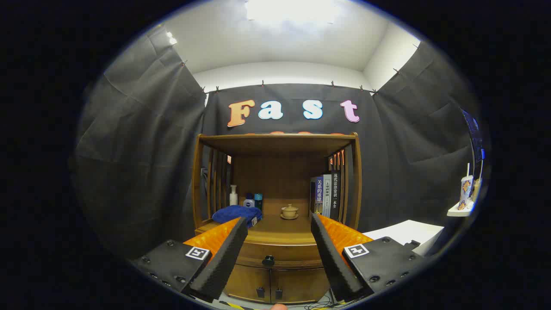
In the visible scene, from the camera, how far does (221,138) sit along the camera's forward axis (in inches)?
18.85

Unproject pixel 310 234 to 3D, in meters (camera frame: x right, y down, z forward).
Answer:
(0.123, 0.321, 0.459)

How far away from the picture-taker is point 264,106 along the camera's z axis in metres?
1.343

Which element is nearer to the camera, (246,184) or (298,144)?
(298,144)

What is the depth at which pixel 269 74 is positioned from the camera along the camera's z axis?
166.8 cm

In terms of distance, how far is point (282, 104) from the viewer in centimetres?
132.8

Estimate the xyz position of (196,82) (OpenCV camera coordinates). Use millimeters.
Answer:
(-966, -1050, 1191)

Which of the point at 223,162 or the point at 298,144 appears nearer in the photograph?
the point at 298,144

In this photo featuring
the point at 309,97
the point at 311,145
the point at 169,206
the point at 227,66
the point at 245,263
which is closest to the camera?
the point at 245,263

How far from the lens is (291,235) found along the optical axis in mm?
458

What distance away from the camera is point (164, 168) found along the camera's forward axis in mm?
781

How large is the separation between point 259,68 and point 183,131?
1.610 meters

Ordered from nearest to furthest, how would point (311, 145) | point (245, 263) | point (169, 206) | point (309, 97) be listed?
point (245, 263), point (311, 145), point (169, 206), point (309, 97)

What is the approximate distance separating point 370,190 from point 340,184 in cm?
79.4

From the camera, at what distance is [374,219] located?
98.7 cm

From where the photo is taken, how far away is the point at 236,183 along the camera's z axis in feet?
2.601

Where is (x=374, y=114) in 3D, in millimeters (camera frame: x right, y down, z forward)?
(1052, -582, 1206)

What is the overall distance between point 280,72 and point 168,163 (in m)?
1.907

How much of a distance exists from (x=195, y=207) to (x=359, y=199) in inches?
22.26

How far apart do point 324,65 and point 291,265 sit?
265.4 centimetres

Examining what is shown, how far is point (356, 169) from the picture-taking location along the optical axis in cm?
41.9

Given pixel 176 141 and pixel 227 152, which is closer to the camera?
pixel 227 152

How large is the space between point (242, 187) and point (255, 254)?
47.3 centimetres
